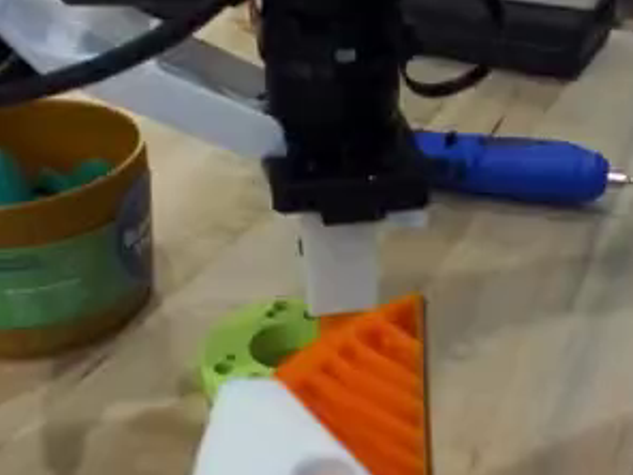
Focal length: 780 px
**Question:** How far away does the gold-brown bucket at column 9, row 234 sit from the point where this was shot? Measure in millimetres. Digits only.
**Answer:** 393

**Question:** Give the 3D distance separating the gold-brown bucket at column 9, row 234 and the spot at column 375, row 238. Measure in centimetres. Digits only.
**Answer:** 18.0

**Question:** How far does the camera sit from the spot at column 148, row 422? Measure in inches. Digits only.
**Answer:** 15.7

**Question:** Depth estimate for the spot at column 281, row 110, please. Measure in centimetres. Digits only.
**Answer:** 30.7

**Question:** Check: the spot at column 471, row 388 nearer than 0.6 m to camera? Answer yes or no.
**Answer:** Yes.

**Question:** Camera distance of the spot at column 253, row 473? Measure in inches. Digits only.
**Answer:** 5.3

